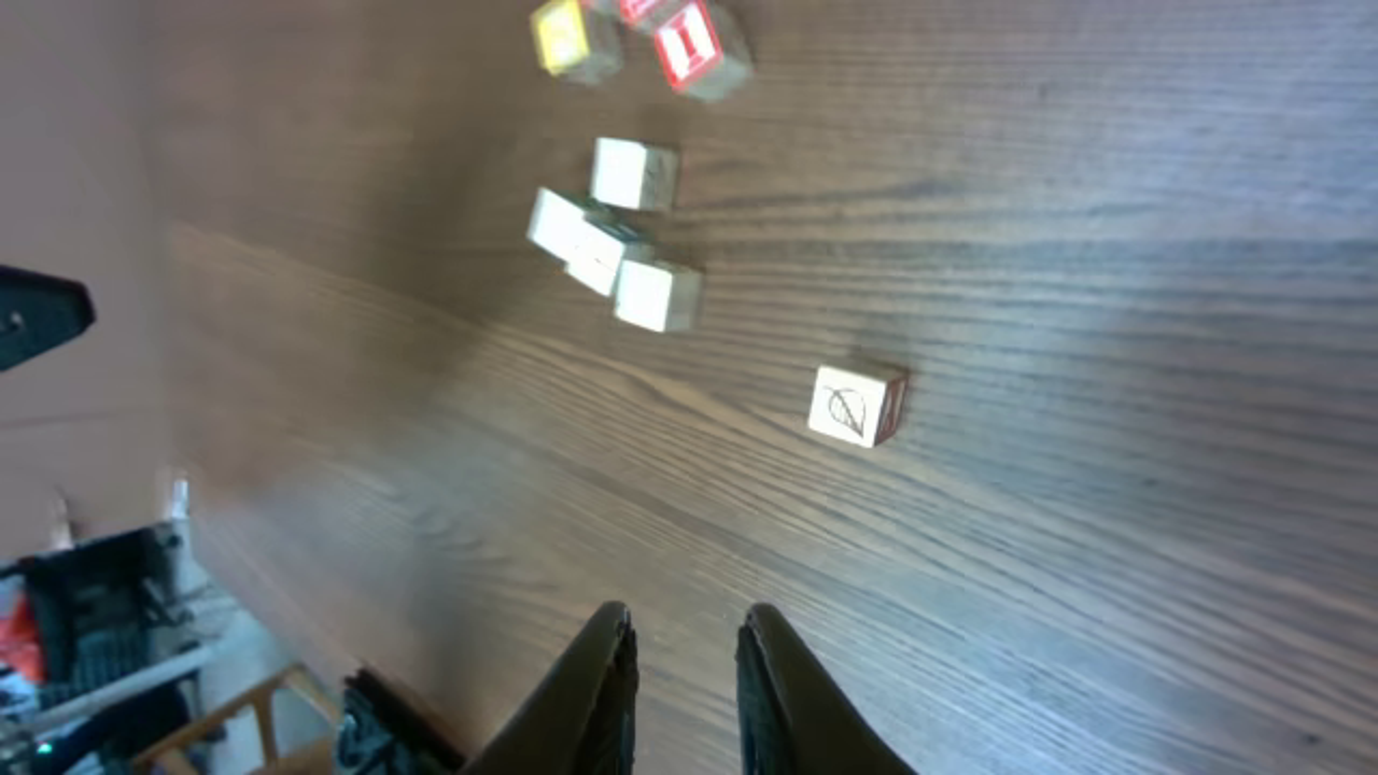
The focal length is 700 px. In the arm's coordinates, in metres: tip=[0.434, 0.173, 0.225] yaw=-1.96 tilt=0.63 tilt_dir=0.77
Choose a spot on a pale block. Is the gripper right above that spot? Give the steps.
Pale block: pixel (858, 388)
Where the gripper would land: (1003, 384)
Gap right in the image ≈ -0.051 m
Gap up in the image ≈ -0.004 m
Image right, in the arm's axes = (cos(yaw), sin(yaw)) = (cos(-1.96), sin(-1.96)) = (-0.379, -0.925)
Image up, in the arm's axes = (-sin(yaw), cos(yaw)) = (0.925, -0.379)
Move = gap right × image right + gap up × image up = -0.051 × (-0.379, -0.925) + (-0.004) × (0.925, -0.379) = (0.016, 0.049) m
Target = tip + move = (0.434, 0.173) + (0.016, 0.049) = (0.450, 0.222) m
Length of the move = √(0.016² + 0.049²) = 0.052 m
Lined up (within 0.02 m)? 0.052 ≥ 0.02, so no
